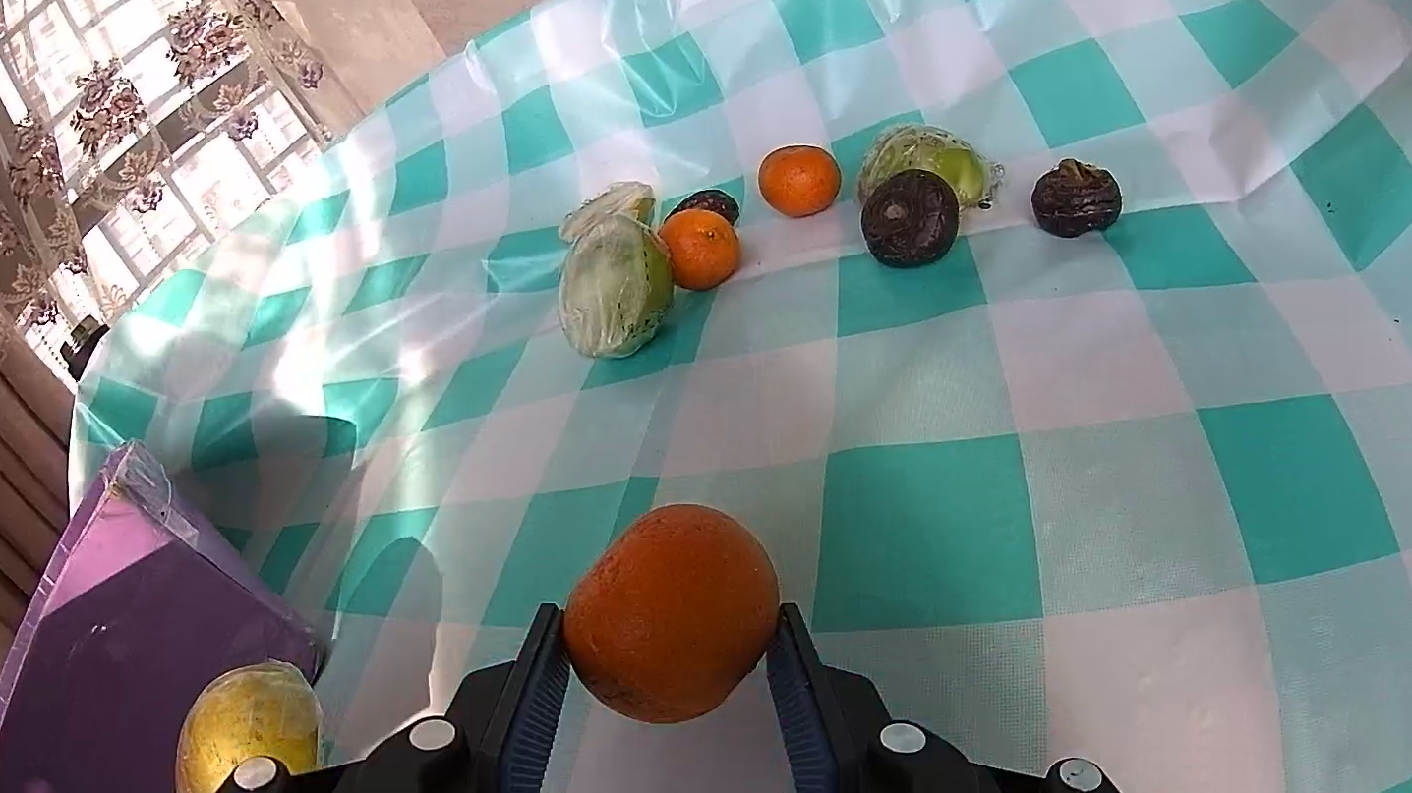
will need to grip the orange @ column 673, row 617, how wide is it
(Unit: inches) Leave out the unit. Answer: 1.7
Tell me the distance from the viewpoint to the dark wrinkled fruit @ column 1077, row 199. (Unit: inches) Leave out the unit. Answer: 6.9
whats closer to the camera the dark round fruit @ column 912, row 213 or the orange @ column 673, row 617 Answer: orange
